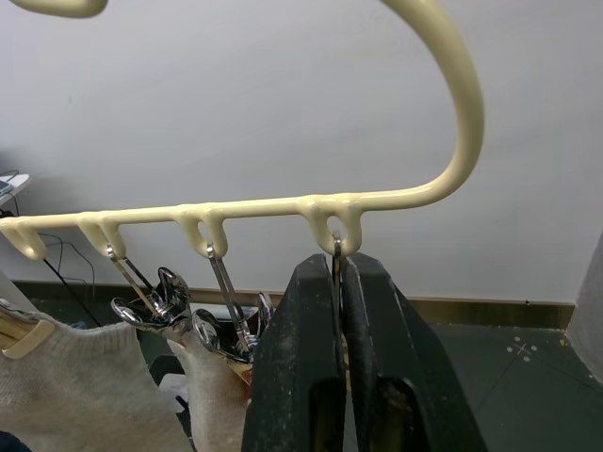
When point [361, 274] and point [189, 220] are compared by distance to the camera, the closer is point [361, 274].
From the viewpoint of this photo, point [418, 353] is 6.4 cm away.
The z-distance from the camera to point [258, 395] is 6.0 cm.
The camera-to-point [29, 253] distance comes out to 15.0 cm.
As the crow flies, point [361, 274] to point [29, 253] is 14.3 cm.
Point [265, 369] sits 6.3 cm from the camera.
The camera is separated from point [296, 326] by 6.8 cm.
